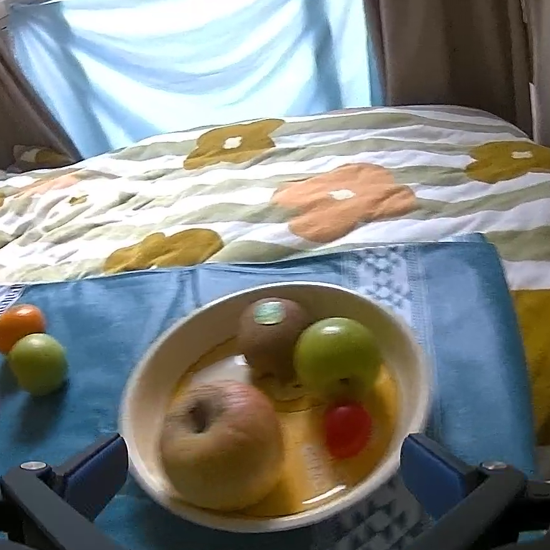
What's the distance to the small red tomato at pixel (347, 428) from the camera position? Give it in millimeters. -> 266 millimeters
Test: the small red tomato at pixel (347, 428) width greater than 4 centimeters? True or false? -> False
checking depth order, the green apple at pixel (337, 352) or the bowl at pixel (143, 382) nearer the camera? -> The green apple
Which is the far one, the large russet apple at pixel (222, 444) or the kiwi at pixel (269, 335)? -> The kiwi
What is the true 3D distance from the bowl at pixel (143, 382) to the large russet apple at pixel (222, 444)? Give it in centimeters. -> 11.8 centimeters
